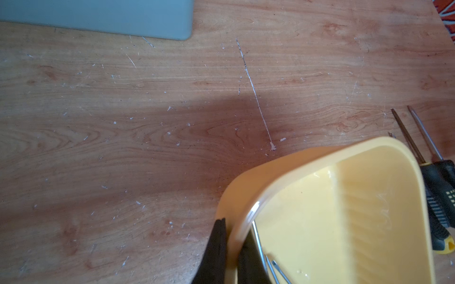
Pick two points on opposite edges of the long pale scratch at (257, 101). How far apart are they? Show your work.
Physical size ≈ 17.7 cm
Endpoints: (237, 40), (274, 150)
Apparent size = √((274 − 237)² + (150 − 40)²) = 116 px
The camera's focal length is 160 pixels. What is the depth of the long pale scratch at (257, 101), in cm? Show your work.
Distance = focal length × physical size ÷ apparent size = 160 × 17.7 ÷ 116 = 24.4 cm
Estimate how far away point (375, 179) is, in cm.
15.0
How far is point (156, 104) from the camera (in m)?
0.22
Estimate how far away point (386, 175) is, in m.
0.14
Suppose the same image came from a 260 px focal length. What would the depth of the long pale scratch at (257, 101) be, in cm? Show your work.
Distance = focal length × physical size ÷ apparent size = 260 × 17.7 ÷ 116 = 39.7 cm
